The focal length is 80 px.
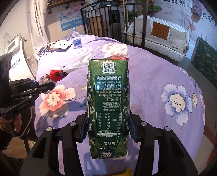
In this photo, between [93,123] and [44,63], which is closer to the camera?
[93,123]

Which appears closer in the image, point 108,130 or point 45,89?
point 108,130

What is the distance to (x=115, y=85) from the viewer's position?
8.2 centimetres

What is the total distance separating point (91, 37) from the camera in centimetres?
64.4

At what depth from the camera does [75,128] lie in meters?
0.07

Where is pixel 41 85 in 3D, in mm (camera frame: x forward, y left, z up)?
(135, 145, 5)

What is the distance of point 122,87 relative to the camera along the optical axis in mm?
84

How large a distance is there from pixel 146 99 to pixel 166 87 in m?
0.09

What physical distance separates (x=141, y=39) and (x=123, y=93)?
1.37m

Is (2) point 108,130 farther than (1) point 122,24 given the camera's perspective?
No

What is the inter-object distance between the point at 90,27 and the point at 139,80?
146.0cm

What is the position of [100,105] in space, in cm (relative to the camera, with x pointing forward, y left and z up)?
(8.1, 0.9, -1.8)

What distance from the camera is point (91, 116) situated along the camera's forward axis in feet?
0.27

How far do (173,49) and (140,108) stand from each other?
1167mm

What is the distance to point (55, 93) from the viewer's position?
25.9 centimetres

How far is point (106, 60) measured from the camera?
0.284 feet

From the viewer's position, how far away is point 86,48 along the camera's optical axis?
1.795ft
